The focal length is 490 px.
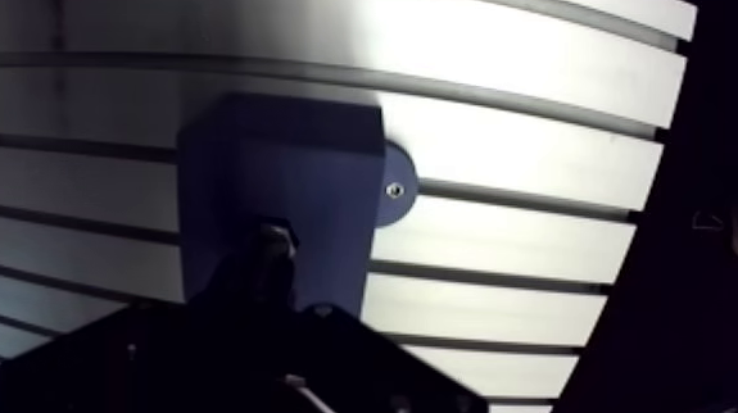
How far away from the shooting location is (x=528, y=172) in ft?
0.792

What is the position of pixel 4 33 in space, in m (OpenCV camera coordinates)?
(-0.201, -0.098, 0.205)

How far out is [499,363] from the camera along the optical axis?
0.300 meters

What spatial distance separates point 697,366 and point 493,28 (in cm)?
204.5

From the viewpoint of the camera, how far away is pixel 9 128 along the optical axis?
230 mm

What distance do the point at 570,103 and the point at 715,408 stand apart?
7.296 feet

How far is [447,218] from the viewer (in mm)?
253

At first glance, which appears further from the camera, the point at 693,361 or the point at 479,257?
the point at 693,361

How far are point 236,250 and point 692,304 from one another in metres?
1.820

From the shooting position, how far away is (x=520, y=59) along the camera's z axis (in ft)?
0.712

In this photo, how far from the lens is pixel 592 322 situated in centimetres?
28.5

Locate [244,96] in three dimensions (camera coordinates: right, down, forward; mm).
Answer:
(-57, -51, 219)

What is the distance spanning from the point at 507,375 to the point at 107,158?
27.9cm

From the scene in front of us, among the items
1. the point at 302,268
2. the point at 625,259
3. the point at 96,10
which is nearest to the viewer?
the point at 302,268

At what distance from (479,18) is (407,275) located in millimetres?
141

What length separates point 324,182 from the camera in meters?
0.169

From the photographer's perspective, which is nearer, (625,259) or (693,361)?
(625,259)

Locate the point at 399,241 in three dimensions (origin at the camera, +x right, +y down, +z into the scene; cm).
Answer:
(1.6, 1.9, 25.9)

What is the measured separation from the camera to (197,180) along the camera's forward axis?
0.552 feet

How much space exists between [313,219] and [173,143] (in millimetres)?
107

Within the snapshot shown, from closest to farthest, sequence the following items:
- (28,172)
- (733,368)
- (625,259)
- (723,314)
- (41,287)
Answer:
1. (28,172)
2. (41,287)
3. (625,259)
4. (723,314)
5. (733,368)

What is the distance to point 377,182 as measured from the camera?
0.169 metres
